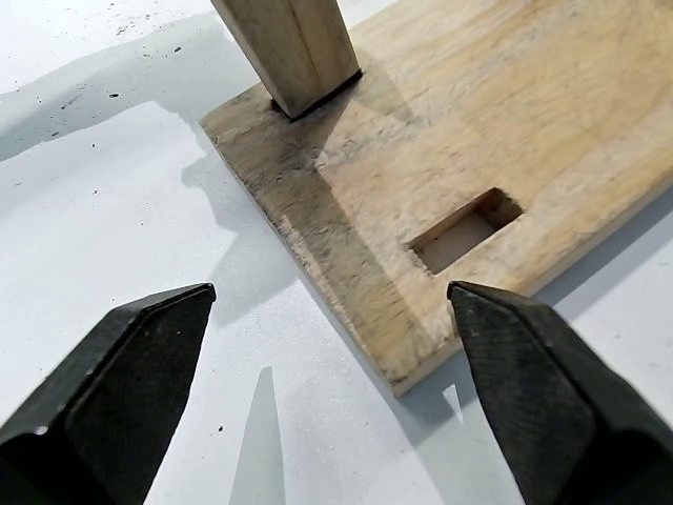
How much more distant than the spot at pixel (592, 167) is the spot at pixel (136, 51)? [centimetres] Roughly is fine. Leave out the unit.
12

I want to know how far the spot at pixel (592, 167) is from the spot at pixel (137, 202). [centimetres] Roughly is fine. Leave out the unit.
20

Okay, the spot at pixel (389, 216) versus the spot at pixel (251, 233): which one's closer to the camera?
spot at pixel (389, 216)

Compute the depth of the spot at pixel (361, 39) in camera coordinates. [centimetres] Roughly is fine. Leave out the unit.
16

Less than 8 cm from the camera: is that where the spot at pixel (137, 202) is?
No

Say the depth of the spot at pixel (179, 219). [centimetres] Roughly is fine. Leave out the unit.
16

